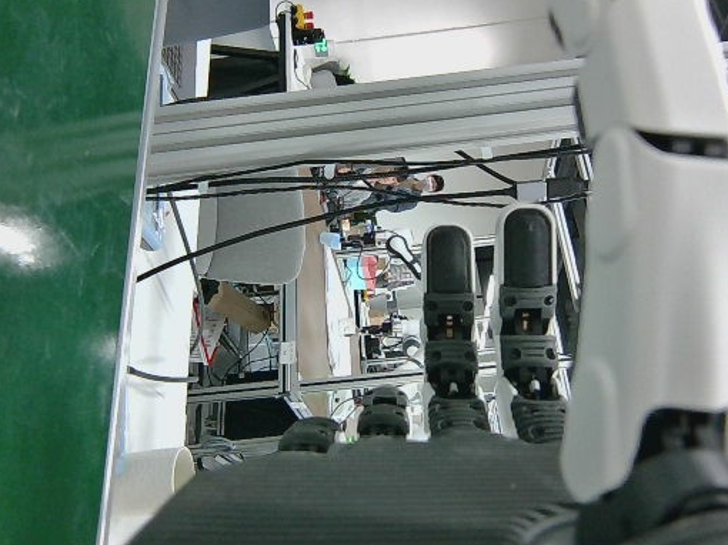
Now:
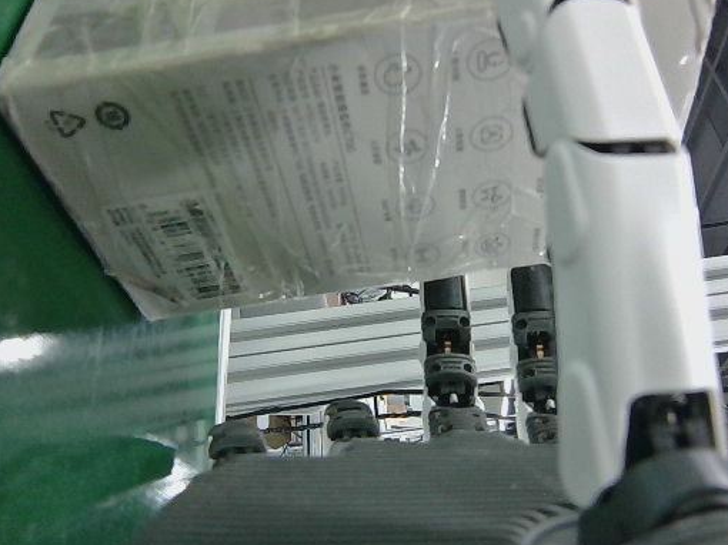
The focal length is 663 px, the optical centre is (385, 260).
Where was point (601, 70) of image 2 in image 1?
moved
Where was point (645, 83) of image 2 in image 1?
moved
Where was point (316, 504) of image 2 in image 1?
on the gripper
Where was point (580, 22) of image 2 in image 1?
moved
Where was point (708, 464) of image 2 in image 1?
on the gripper
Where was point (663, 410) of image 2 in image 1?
on the gripper
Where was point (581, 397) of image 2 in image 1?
on the gripper
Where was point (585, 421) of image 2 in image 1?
on the gripper
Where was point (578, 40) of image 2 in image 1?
moved
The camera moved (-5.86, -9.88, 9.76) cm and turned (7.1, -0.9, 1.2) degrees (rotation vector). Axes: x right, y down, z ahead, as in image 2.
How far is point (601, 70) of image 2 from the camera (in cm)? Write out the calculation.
Match in image 1: it moved, so can't triangulate
Depth by eye ≈ 7.8 cm
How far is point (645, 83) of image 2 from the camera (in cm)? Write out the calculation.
Match in image 1: it moved, so can't triangulate
Depth by eye ≈ 7.7 cm
